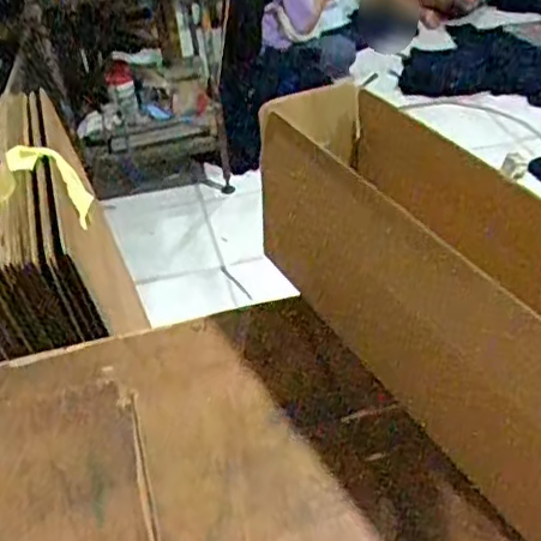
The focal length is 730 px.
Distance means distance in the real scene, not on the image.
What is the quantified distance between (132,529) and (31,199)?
0.647 metres

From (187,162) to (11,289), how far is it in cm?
148.4

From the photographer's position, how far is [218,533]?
2.247 feet

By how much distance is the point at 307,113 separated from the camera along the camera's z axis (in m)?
0.843

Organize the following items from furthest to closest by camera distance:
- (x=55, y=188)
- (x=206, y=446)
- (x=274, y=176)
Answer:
(x=55, y=188)
(x=274, y=176)
(x=206, y=446)

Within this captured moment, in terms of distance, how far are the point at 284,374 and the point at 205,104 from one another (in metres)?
2.052

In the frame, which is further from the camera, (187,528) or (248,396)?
(248,396)

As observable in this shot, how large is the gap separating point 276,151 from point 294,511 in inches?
16.78

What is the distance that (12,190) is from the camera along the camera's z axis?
1.147 meters

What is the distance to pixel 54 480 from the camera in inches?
28.22

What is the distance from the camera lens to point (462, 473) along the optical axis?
708 mm

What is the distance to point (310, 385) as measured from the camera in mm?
823

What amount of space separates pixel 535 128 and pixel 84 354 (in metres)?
2.262

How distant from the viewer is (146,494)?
70.9cm

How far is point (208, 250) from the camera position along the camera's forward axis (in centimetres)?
250.5

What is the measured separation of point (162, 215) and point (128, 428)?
5.909ft

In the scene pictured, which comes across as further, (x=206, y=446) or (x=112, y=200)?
(x=112, y=200)

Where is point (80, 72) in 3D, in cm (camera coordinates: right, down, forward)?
(-58.9, -61.4, 229.6)

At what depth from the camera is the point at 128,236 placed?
2.509 metres

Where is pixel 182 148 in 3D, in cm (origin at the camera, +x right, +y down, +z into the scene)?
(-28.6, -39.9, 240.3)

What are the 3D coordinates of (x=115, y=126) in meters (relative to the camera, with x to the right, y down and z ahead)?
(-0.507, -0.471, 2.415)

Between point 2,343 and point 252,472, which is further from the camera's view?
point 2,343

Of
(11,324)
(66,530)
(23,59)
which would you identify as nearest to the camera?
(66,530)
